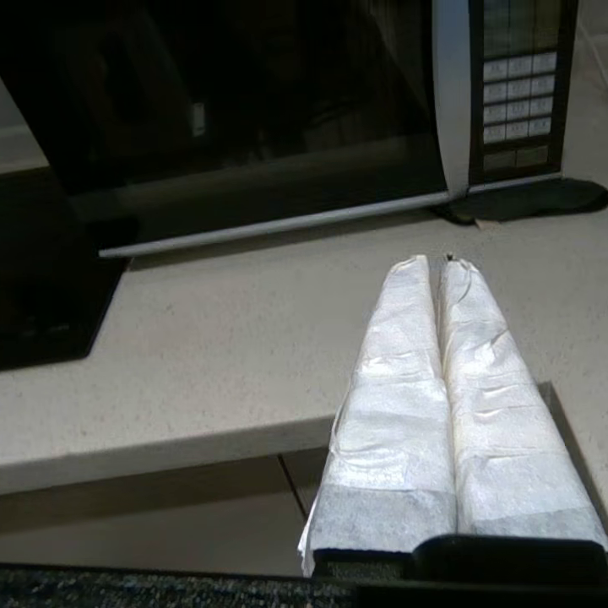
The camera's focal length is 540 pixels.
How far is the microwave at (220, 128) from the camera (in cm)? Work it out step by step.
Real span ≈ 48.6 cm
Edge pixels: (30, 128), (563, 128)
Apparent span = 563 − 30 = 533 px
Depth = focal length × real span / apparent span = 540 × 48.6 / 533 = 49.2 cm
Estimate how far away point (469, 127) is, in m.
0.51
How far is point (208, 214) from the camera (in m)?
0.53
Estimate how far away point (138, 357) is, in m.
0.49
